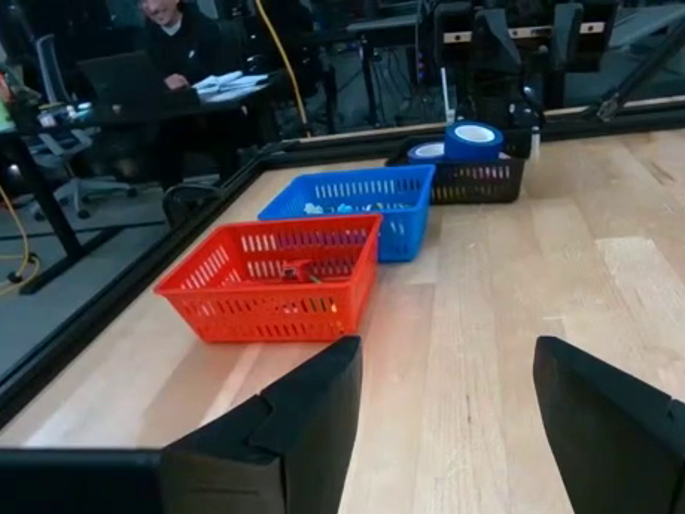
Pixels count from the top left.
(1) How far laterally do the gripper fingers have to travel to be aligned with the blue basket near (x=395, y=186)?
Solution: Around 19 mm left.
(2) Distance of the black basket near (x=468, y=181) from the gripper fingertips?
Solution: 432 mm.
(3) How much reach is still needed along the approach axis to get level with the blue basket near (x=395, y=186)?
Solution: About 413 mm along the axis.
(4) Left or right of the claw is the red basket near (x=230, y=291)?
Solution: I'd say left.
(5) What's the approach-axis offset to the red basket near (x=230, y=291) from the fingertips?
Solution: That'd be 214 mm.
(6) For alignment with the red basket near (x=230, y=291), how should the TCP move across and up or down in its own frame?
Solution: Move the gripper 131 mm left and 71 mm down.
